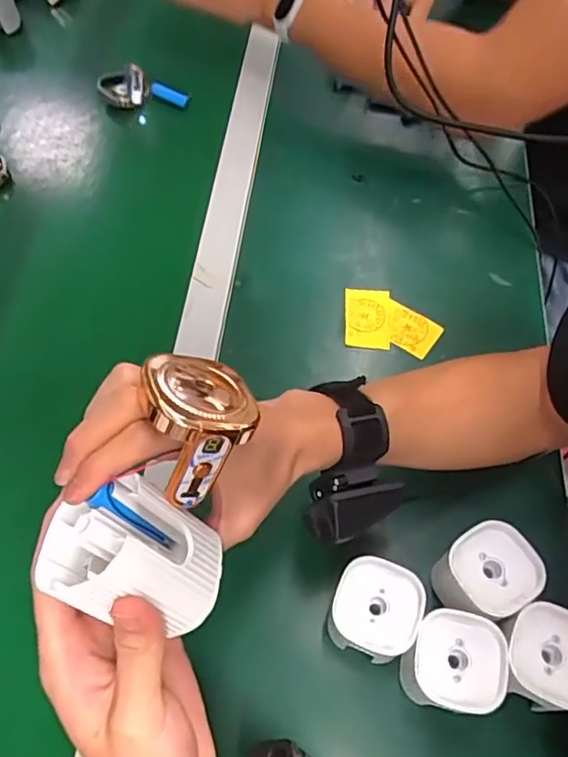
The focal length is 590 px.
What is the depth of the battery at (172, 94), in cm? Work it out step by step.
Edge pixels: (149, 86), (188, 104)
Real size ≈ 5.2 cm
Size in pixels = √((188 − 149)² + (104 − 86)²) = 43 px
Depth = focal length × real size / size in pixels = 590 × 5.2 / 43 = 71.3 cm
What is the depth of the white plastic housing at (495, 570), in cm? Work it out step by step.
Edge pixels: (444, 606), (528, 541)
Real size ≈ 7.3 cm
Size in pixels = √((528 − 444)² + (606 − 541)²) = 106 px
Depth = focal length × real size / size in pixels = 590 × 7.3 / 106 = 40.6 cm
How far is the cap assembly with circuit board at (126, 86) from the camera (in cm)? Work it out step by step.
Edge pixels: (96, 86), (148, 86)
Real size ≈ 6.2 cm
Size in pixels = 148 − 96 = 52 px
Depth = focal length × real size / size in pixels = 590 × 6.2 / 52 = 70.3 cm
